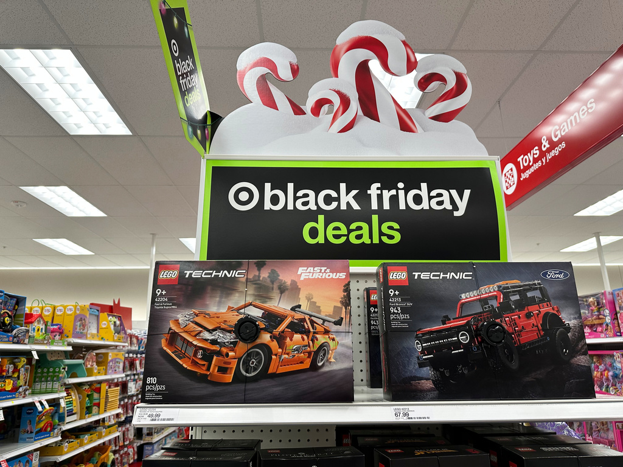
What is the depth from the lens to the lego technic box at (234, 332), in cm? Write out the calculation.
Opposite edges: (147, 332), (350, 332)
Physical size across the view ≈ 39.8 cm
Size in pixels = 350 - 147 = 203 px
Focal length ≈ 430 px
Distance from the camera = focal length × physical size / size in pixels = 430 × 39.8 / 203 = 84.3 cm
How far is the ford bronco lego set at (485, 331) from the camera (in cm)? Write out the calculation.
Opposite edges: (379, 330), (584, 327)
Physical size across the view ≈ 40.8 cm
Size in pixels = √((584 - 379)² + (330 - 327)²) = 205 px
Distance from the camera = focal length × physical size / size in pixels = 430 × 40.8 / 205 = 85.6 cm
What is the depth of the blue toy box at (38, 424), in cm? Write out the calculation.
Opposite edges: (32, 406), (32, 442)
Physical size across the view ≈ 26.7 cm
Size in pixels = 442 - 406 = 36 px
Distance from the camera = focal length × physical size / size in pixels = 430 × 26.7 / 36 = 318.9 cm
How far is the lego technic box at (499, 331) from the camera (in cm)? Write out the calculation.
Opposite edges: (379, 331), (583, 328)
Physical size across the view ≈ 40.7 cm
Size in pixels = √((583 - 379)² + (331 - 328)²) = 204 px
Distance from the camera = focal length × physical size / size in pixels = 430 × 40.7 / 204 = 85.8 cm
